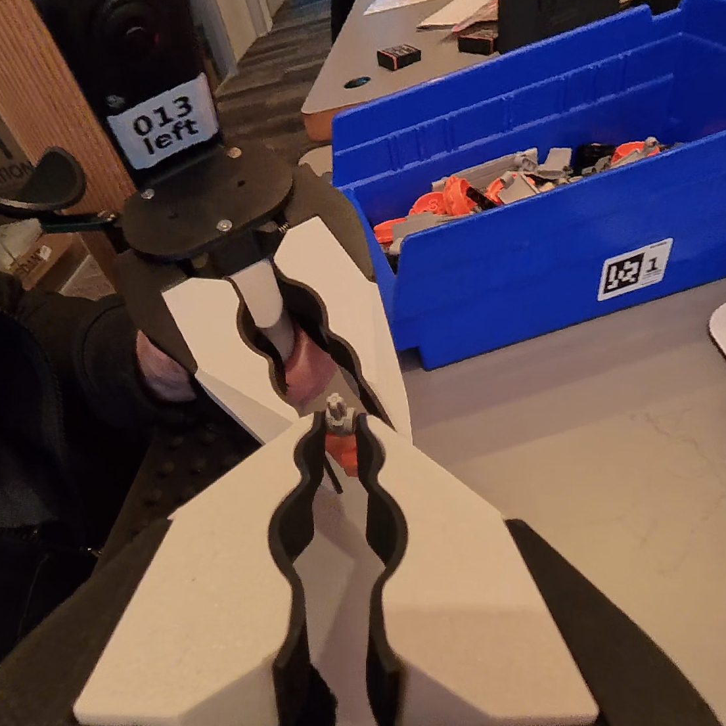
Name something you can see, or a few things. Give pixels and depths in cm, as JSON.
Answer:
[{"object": "grey pin", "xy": [336, 410], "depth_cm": 14.1}]

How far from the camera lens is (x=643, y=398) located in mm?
310

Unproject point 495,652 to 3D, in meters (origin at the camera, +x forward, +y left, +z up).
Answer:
(0.065, -0.018, -0.039)

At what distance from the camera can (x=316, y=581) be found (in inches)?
10.22

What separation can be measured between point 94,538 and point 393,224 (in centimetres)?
32.9

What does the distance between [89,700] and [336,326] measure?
5.68 inches

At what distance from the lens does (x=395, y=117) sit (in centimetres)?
46.3

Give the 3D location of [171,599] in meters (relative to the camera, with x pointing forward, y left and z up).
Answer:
(0.071, 0.028, -0.035)

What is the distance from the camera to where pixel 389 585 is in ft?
0.248

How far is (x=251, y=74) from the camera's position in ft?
13.611

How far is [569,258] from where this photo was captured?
32.8 centimetres

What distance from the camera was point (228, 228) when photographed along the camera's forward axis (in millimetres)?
217

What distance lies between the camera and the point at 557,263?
32.7cm
